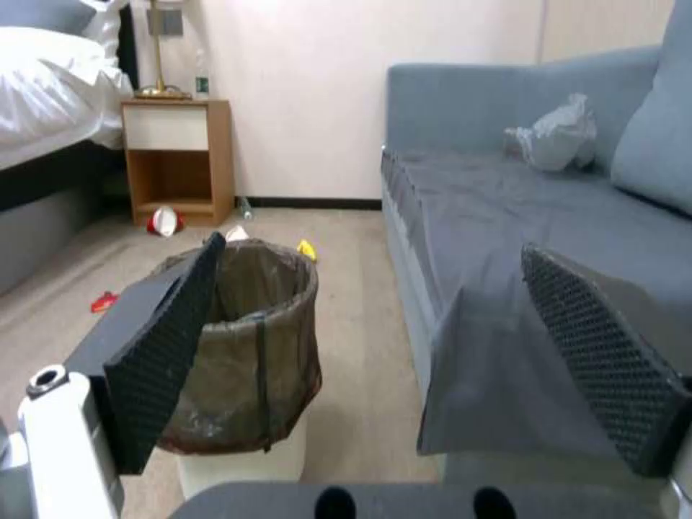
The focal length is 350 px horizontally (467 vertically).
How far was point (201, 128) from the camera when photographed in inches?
57.10

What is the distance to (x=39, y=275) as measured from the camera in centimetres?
111.9

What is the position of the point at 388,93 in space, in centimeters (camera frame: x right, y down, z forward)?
(18.8, -56.7, 159.9)

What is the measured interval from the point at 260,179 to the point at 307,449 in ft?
4.53

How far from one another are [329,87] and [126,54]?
0.95 meters

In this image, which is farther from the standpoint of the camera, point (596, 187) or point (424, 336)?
point (596, 187)

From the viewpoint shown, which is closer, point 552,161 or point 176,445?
point 176,445

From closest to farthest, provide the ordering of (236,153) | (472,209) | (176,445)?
(176,445) → (472,209) → (236,153)

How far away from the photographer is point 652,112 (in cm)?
82.7

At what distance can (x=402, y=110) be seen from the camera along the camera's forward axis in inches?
62.76

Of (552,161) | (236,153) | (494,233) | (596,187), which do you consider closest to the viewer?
(494,233)

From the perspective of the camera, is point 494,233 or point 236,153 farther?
point 236,153

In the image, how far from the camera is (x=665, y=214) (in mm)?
694

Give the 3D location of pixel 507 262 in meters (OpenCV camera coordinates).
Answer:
(0.208, 0.004, 0.457)

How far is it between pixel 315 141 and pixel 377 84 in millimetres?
367

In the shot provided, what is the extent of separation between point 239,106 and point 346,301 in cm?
106.2

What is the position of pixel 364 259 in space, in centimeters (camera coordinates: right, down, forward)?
(6.3, 0.1, 132.2)

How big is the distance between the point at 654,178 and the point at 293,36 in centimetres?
142.9

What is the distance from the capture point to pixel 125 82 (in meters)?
1.56

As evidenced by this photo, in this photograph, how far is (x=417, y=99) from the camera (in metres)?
1.57

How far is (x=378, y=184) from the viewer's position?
1.84 m

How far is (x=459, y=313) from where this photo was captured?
42.3 centimetres

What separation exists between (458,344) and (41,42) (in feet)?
4.79
